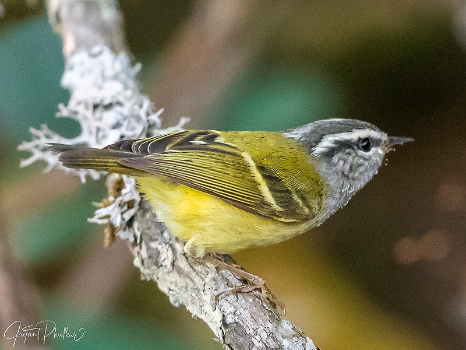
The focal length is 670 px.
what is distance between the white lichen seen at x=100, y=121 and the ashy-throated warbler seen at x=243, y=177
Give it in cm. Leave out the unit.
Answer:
4.6
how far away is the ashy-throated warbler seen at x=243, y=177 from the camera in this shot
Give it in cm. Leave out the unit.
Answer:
16.4
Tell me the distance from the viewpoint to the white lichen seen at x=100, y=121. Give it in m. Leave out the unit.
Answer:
0.184
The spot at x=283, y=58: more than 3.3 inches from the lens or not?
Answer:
yes
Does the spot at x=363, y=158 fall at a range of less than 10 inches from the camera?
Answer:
yes
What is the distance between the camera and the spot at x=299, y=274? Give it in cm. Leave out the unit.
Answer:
18.5
